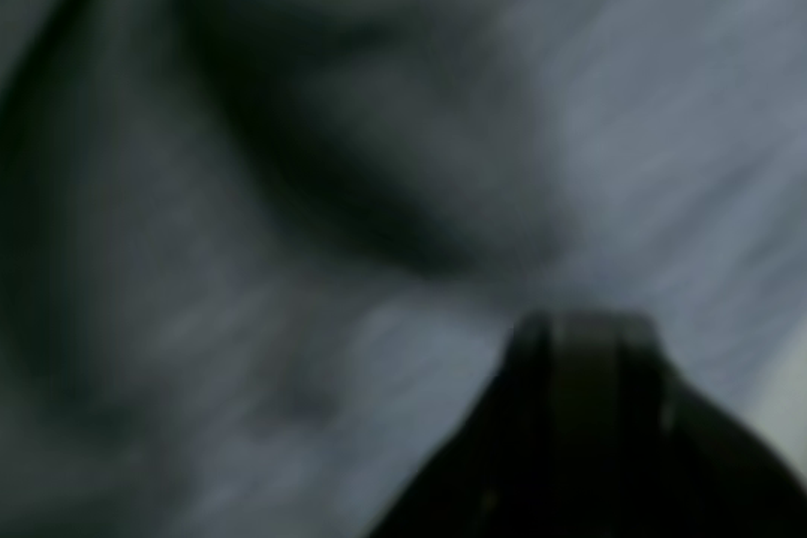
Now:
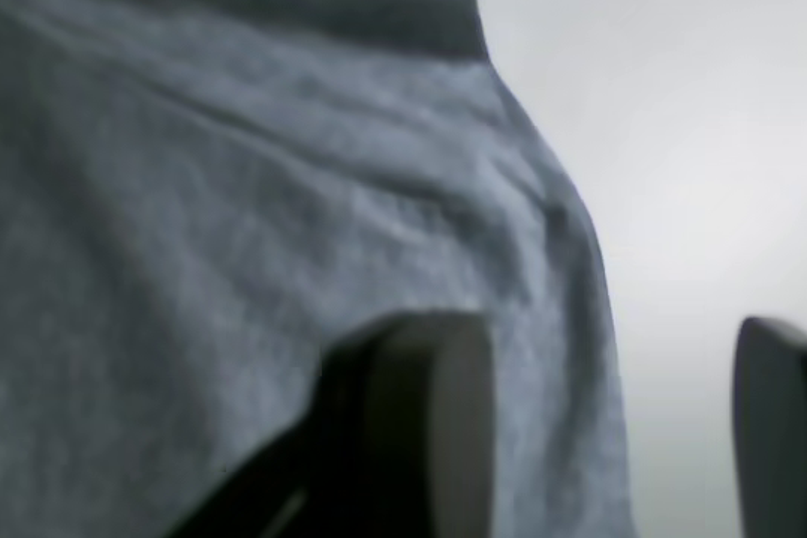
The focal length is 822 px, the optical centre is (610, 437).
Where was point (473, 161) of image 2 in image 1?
out of view
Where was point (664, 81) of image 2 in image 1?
out of view
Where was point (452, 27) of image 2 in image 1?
out of view
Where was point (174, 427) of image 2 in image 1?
out of view
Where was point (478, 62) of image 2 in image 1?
out of view
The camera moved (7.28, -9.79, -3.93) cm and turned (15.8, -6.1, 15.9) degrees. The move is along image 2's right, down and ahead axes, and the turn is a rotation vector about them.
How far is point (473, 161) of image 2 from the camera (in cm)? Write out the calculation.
Same point in image 1: out of view, so can't triangulate
Depth ~ 26.9 cm
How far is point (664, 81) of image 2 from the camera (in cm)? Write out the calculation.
Same point in image 1: out of view, so can't triangulate
Depth ~ 32.5 cm
